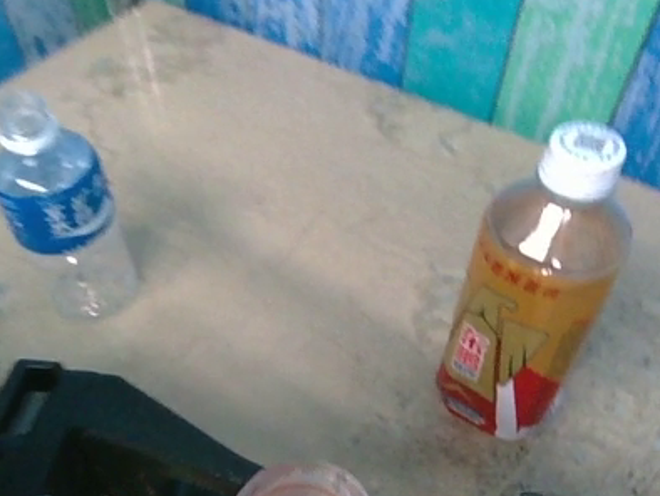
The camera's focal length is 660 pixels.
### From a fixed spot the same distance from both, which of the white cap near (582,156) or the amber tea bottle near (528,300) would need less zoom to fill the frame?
the amber tea bottle

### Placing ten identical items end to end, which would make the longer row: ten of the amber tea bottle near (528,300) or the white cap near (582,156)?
the amber tea bottle

